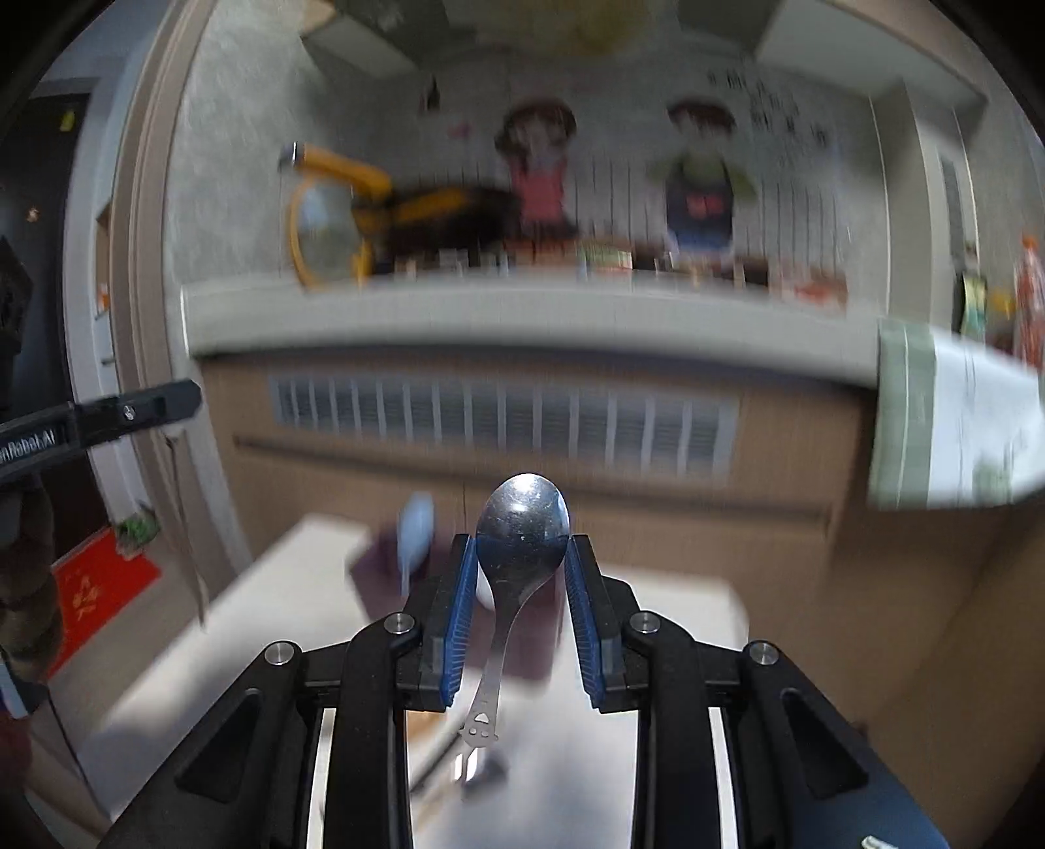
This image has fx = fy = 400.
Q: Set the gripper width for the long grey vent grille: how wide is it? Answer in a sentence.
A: The long grey vent grille is approximately 7.2 cm in width.
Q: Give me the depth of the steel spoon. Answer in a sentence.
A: Along the camera's viewing axis, the steel spoon is 12.5 cm out.
